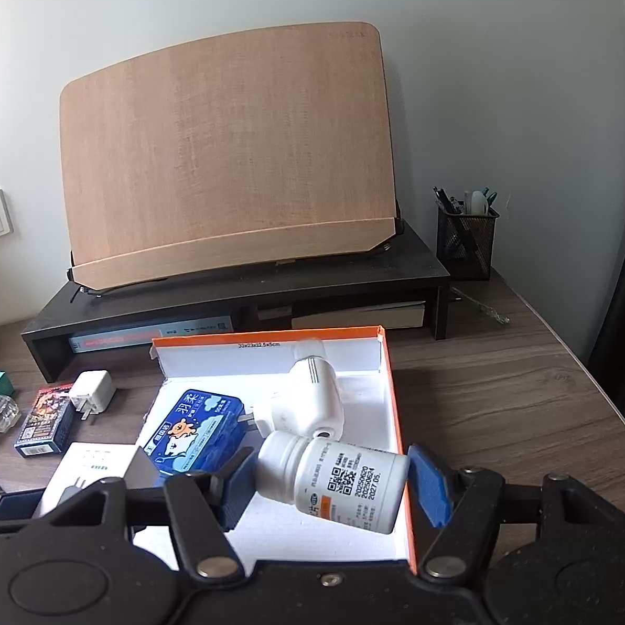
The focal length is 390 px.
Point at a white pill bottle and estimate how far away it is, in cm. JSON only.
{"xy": [345, 483], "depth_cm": 12.3}
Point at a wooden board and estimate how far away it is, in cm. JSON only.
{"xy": [237, 147], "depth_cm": 36.7}
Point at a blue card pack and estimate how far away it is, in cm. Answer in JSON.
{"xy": [202, 431], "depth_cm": 28.3}
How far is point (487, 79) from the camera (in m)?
0.428
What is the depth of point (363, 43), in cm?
32.6
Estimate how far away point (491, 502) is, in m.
0.076
